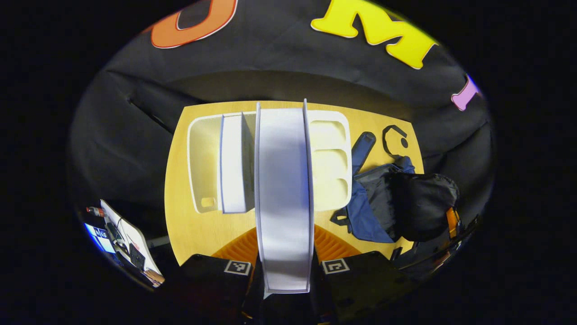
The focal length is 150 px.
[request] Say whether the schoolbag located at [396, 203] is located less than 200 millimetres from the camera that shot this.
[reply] No.
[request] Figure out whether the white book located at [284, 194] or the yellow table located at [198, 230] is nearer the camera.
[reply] The white book.
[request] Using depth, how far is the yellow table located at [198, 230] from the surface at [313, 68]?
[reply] Around 608 millimetres.
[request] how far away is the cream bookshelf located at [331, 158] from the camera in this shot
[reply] Around 254 millimetres.
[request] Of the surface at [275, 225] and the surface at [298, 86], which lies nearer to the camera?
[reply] The surface at [275, 225].
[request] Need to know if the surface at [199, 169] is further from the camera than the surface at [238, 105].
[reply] No.
